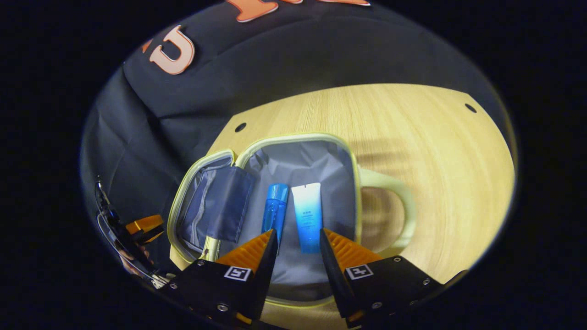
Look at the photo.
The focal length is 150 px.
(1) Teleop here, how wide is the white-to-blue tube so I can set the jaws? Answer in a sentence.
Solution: The white-to-blue tube measures 3.8 centimetres across.
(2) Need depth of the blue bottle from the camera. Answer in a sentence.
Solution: The camera's distance to the blue bottle comes out to 21.7 centimetres.
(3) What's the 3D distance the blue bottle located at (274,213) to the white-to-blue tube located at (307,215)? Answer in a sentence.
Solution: The distance from the blue bottle to the white-to-blue tube is 5.2 centimetres.
